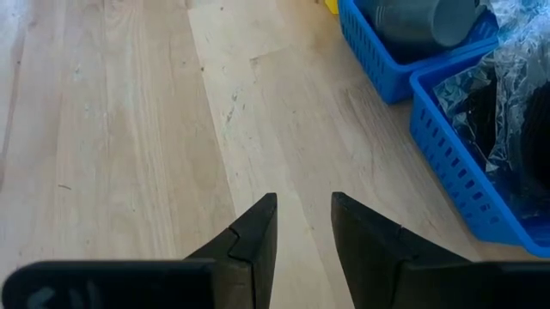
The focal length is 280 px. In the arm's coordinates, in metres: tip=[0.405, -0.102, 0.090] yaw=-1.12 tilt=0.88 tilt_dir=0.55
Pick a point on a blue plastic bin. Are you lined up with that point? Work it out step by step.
Blue plastic bin: pixel (388, 73)
Where the gripper would land, going straight down: (308, 248)
Gap right in the picture ≈ 0.059 m
Gap up in the picture ≈ 0.099 m
Picture right, in the arm's axes = (cos(yaw), sin(yaw)) = (cos(-1.12), sin(-1.12)) = (0.436, -0.900)
Picture up, in the arm's axes = (-sin(yaw), cos(yaw)) = (0.900, 0.436)
Move = gap right × picture right + gap up × picture up = 0.059 × (0.436, -0.900) + 0.099 × (0.900, 0.436) = (0.115, -0.010) m
New position = tip + move = (0.405, -0.102) + (0.115, -0.010) = (0.520, -0.112) m
Length of the move = √(0.115² + (-0.010)²) = 0.115 m
Lined up (within 0.02 m)? 0.115 ≥ 0.02, so no
